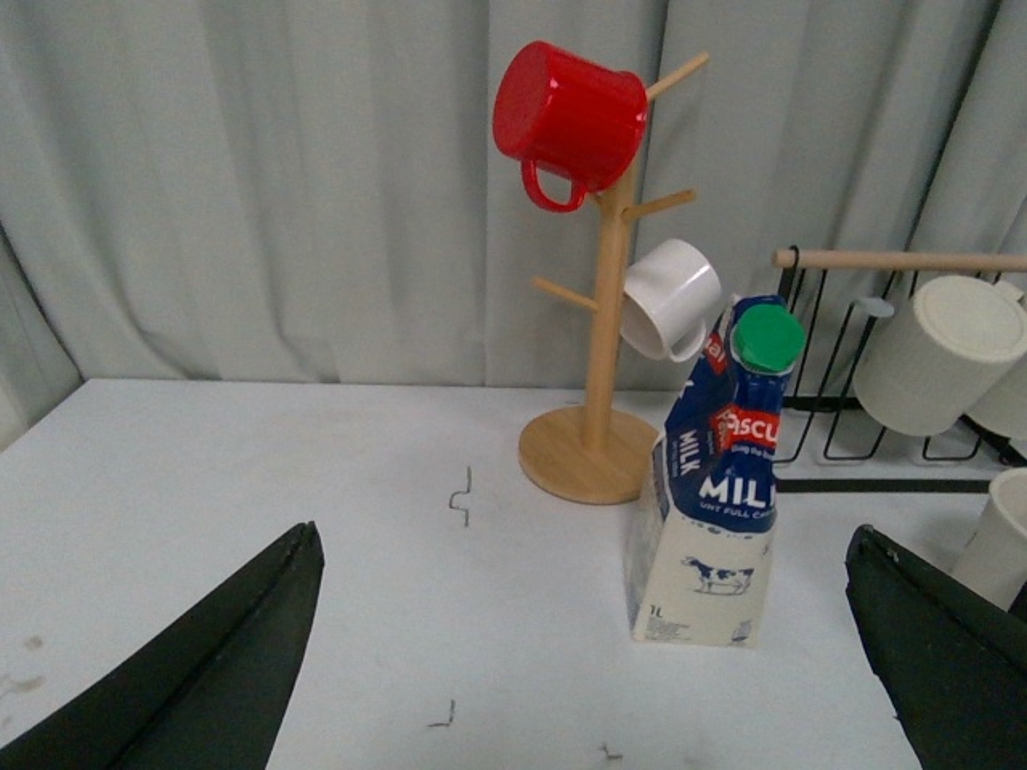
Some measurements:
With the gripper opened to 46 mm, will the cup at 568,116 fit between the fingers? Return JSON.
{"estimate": false}
